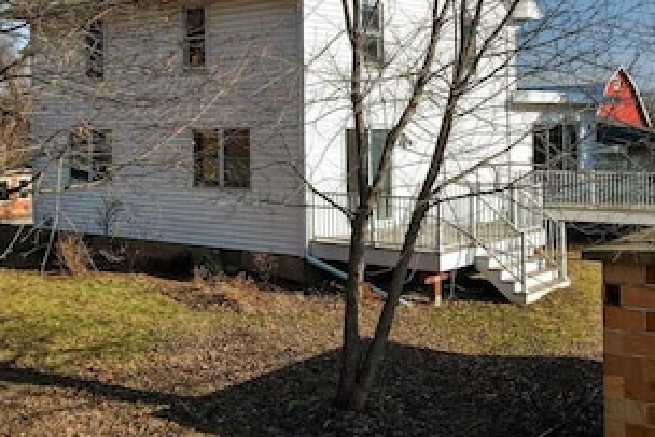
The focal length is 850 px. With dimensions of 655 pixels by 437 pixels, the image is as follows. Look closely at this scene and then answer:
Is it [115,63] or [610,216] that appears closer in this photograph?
[115,63]

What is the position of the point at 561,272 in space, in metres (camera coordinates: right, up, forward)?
(3.41, -0.79, 12.27)

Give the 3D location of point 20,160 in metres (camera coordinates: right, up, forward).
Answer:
(-2.77, 0.56, 8.23)

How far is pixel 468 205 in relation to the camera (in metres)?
12.7

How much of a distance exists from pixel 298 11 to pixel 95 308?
5042 millimetres

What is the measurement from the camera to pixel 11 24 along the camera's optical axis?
7603 millimetres

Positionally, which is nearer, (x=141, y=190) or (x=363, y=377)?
(x=363, y=377)

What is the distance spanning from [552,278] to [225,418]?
6698 mm

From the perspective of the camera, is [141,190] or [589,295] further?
[141,190]

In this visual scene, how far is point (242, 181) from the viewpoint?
14.0 m

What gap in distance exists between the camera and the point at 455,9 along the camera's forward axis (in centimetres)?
629

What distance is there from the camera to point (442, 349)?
897 cm

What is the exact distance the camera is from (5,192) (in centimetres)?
681

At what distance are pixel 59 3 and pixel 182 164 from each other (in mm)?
1699

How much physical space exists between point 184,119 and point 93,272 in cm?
636

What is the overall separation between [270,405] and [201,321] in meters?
3.77

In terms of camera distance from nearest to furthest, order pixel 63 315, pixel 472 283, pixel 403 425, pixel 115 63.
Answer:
pixel 403 425, pixel 115 63, pixel 63 315, pixel 472 283

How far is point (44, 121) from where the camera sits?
1338 cm

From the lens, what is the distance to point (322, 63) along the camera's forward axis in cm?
1229

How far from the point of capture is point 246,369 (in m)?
8.18

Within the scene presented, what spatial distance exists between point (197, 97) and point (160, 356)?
8.32 feet

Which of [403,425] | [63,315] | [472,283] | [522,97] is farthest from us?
[522,97]

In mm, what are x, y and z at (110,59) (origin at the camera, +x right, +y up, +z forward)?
(-1867, 1402, 7643)
